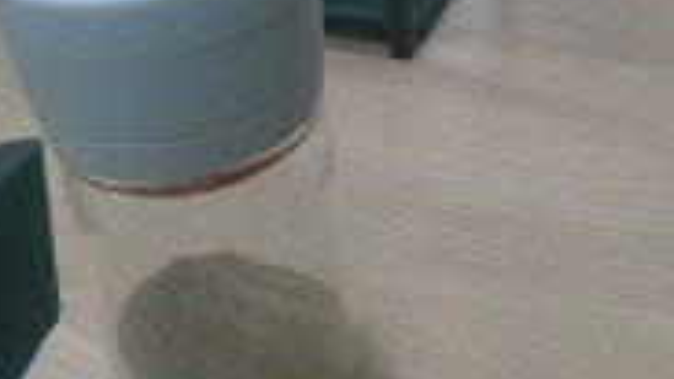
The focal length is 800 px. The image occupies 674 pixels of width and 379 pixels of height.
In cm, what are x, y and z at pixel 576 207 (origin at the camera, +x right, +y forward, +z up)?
(7.9, 26.6, -0.6)

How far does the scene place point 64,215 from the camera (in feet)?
0.96

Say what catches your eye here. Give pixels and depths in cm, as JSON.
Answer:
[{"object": "brown-powder jar", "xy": [193, 174], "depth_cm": 13.2}]

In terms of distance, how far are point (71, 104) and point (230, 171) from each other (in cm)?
2.7

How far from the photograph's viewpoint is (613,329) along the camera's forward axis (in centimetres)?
22.8

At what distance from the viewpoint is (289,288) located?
0.522ft

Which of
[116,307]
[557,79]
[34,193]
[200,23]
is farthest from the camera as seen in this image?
[557,79]

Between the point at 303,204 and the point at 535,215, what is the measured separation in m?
0.14

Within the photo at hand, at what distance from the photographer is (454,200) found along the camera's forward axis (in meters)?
0.27

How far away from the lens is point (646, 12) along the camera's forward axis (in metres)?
0.36

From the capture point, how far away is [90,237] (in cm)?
15.2

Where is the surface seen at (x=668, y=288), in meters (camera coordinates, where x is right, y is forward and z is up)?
(0.097, 0.237, -0.029)

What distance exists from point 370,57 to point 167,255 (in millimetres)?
224

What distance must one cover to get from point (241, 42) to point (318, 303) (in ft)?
0.22

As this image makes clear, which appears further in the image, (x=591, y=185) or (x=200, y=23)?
(x=591, y=185)

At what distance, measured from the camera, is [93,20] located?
0.11 m

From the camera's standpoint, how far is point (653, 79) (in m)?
0.32

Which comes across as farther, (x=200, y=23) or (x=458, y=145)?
(x=458, y=145)
